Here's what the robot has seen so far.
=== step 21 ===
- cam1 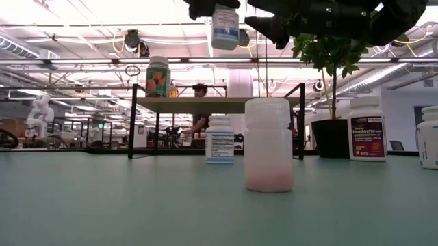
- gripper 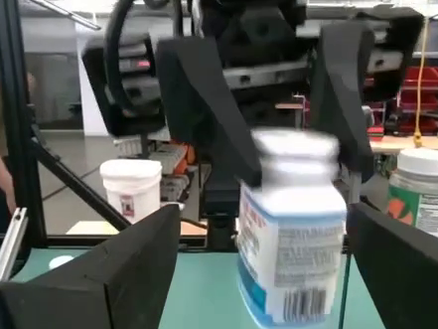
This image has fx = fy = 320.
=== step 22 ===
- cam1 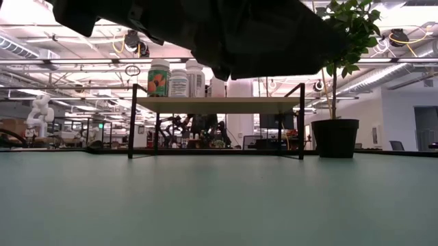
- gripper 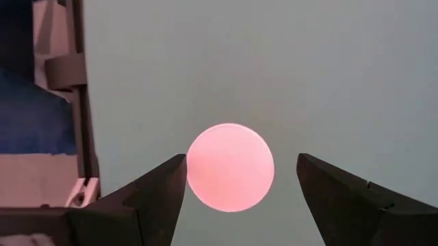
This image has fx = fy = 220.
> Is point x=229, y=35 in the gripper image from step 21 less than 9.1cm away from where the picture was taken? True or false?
false
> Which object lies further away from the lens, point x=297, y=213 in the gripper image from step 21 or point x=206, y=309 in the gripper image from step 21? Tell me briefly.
Point x=206, y=309 in the gripper image from step 21, I'd say.
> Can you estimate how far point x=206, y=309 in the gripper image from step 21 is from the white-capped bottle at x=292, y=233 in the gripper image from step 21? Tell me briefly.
About 40cm.
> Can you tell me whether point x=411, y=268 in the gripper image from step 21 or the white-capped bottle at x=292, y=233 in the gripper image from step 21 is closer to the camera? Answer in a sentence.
Point x=411, y=268 in the gripper image from step 21 is nearer the lens.
